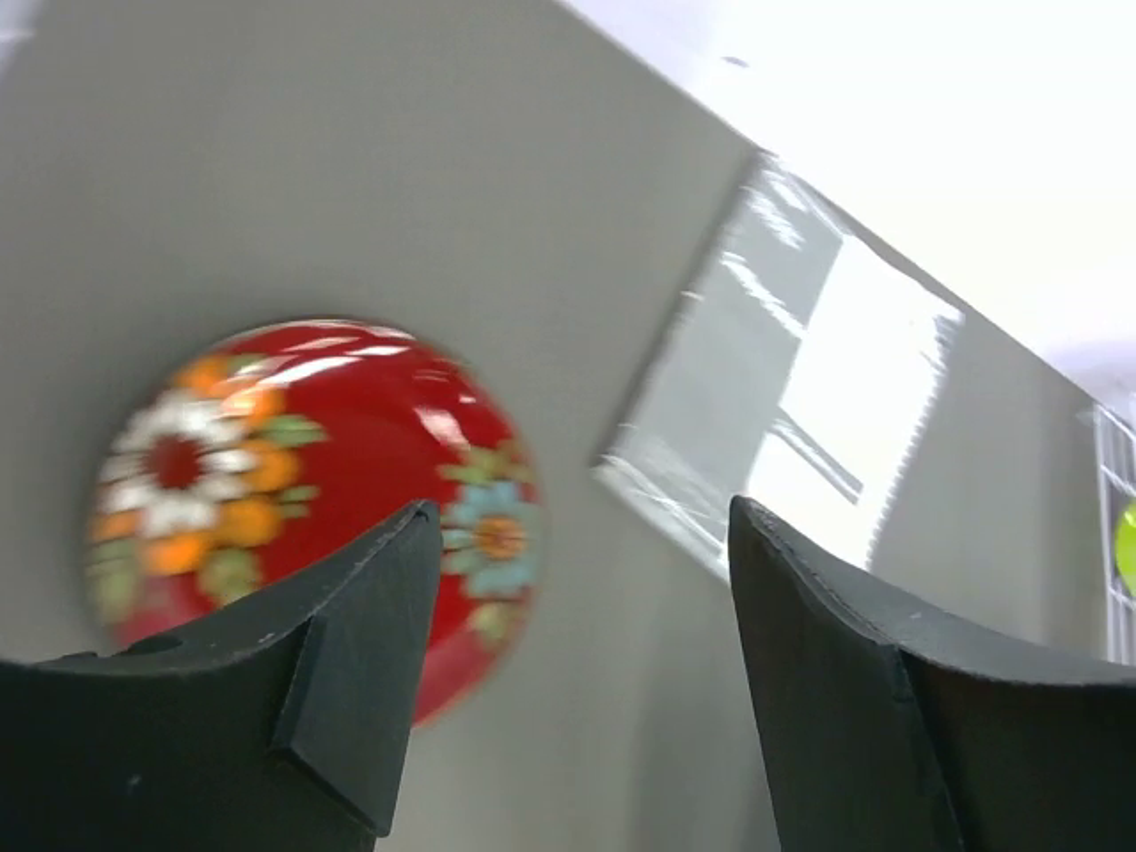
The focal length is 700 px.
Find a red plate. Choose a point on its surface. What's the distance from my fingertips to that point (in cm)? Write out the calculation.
Where the fingertips would meet: pixel (581, 516), depth ≈ 14.9 cm
Red plate: pixel (293, 435), depth ≈ 25.3 cm
Forward = object depth − fingertip depth = 25.3 − 14.9 = 10.4 cm
Right of the fingertips ≈ -10.4 cm
Down from the fingertips ≈ -1.6 cm
Straight-line distance = √(forward² + right² + down²) = √(10.4² + (-10.4)² + (-1.6)²) = 14.8 cm
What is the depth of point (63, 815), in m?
0.05
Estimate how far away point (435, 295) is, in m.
0.31
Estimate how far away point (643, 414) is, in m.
0.35
